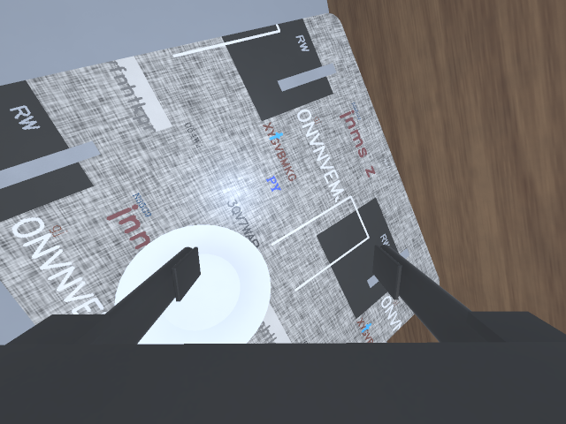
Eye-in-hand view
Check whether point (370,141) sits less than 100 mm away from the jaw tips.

No.

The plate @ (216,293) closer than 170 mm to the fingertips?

Yes.

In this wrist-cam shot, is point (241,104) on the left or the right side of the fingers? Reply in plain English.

Hmm, left.

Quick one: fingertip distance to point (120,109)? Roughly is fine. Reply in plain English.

Around 211 mm to point (120,109).

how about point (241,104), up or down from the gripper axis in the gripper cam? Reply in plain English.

Camera frame says up.

